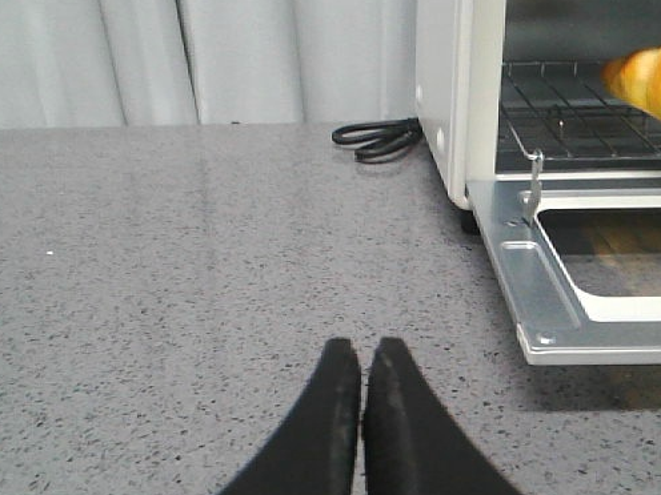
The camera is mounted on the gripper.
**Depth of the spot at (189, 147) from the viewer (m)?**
0.60

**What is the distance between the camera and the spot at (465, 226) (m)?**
0.41

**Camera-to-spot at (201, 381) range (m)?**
0.30

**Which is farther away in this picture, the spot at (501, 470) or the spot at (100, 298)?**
spot at (100, 298)

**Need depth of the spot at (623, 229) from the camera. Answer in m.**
0.41

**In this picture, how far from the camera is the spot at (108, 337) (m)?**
0.34

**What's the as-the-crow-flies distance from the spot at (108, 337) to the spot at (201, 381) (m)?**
0.06

